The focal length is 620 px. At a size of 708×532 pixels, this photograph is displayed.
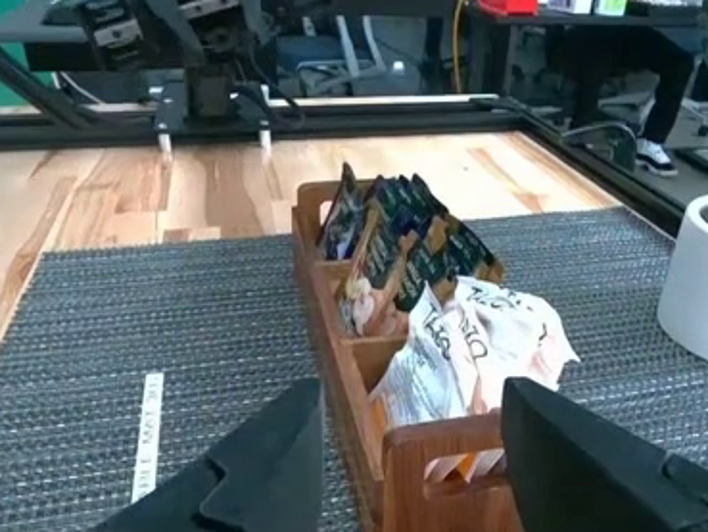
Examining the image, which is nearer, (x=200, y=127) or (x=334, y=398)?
(x=334, y=398)

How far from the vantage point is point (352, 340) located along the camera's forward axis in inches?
11.50

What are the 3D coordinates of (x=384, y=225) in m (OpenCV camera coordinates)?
(0.018, -0.023, 0.365)

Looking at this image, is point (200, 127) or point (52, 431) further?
point (200, 127)

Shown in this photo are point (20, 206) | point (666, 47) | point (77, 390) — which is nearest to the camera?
point (77, 390)

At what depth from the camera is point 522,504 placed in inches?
3.66

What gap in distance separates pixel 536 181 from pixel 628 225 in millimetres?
116

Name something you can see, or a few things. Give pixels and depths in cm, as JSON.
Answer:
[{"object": "small flat square tea-bag packets", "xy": [398, 264], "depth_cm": 33.9}]

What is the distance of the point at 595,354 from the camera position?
1.191 ft

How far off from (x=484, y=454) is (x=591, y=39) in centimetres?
213.2

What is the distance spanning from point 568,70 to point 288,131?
170.1 cm

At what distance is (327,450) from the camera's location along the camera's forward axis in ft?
0.96

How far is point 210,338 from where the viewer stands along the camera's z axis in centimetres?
37.2

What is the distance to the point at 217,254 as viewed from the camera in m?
0.47

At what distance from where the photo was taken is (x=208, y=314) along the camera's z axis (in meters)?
0.40

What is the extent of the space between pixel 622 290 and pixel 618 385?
11.0cm

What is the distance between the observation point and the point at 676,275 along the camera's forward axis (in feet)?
1.23

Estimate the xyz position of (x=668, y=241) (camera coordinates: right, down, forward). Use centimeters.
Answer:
(25.4, -2.0, 49.8)
